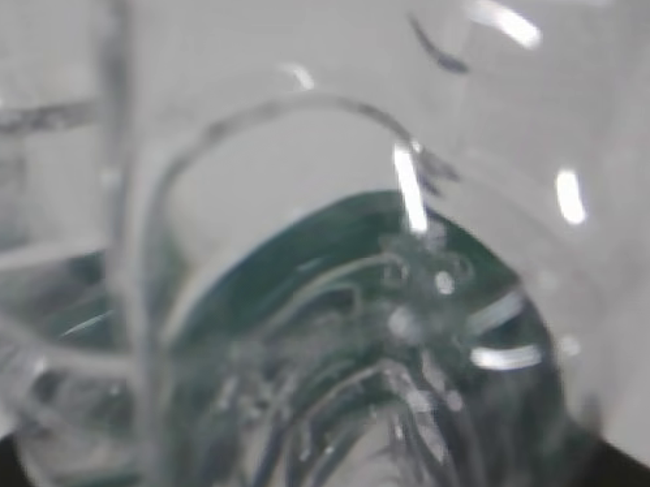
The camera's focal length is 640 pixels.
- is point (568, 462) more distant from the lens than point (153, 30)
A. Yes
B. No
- B. No
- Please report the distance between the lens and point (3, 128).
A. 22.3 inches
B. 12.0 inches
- B. 12.0 inches
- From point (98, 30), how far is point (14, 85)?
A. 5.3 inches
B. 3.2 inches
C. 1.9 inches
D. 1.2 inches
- C. 1.9 inches
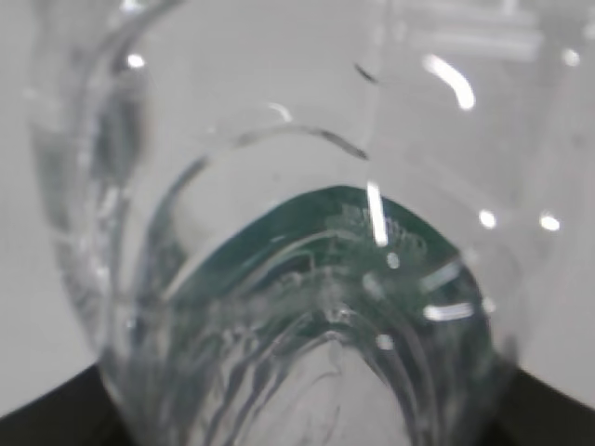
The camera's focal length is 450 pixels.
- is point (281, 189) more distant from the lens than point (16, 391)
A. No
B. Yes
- A. No
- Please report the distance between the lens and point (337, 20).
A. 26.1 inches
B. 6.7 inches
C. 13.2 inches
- C. 13.2 inches
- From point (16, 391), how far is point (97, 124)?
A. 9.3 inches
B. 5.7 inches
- A. 9.3 inches
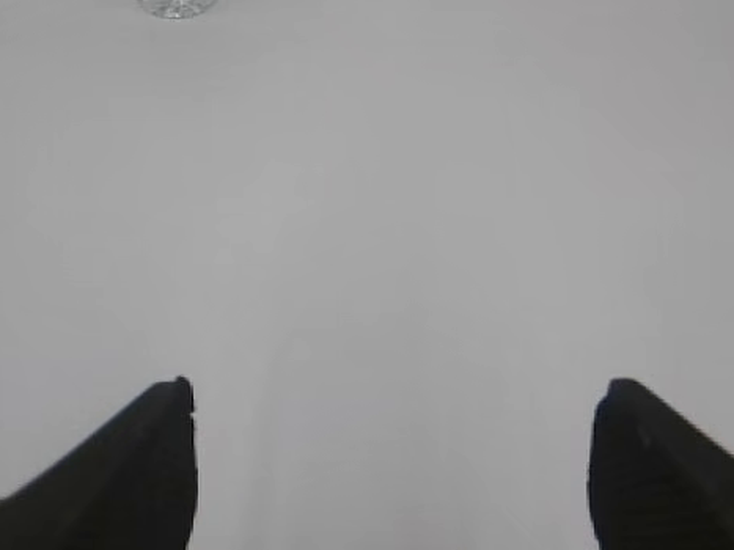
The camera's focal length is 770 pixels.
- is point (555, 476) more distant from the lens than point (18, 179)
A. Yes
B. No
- B. No
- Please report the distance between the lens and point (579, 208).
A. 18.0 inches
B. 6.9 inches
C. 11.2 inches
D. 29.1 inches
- A. 18.0 inches
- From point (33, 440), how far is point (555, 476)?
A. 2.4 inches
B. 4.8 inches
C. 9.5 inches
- C. 9.5 inches
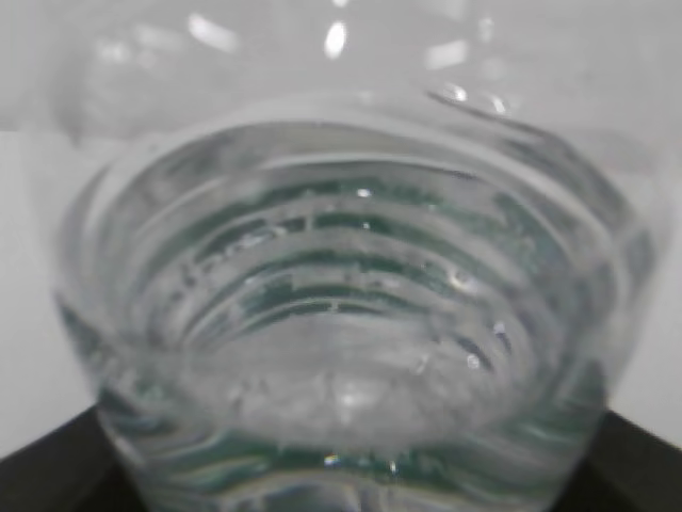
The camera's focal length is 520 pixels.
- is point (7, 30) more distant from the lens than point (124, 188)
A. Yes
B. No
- A. Yes
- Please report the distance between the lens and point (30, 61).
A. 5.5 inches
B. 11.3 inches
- B. 11.3 inches
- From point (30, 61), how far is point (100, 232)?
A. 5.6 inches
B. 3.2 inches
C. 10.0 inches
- A. 5.6 inches
